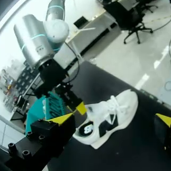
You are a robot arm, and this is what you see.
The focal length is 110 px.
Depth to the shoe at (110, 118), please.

Roughly 382 mm.

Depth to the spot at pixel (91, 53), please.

Roughly 3053 mm.

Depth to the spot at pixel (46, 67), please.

Roughly 326 mm.

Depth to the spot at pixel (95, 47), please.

Roughly 3135 mm.

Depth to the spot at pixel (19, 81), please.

Roughly 2642 mm.

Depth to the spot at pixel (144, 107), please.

Roughly 373 mm.

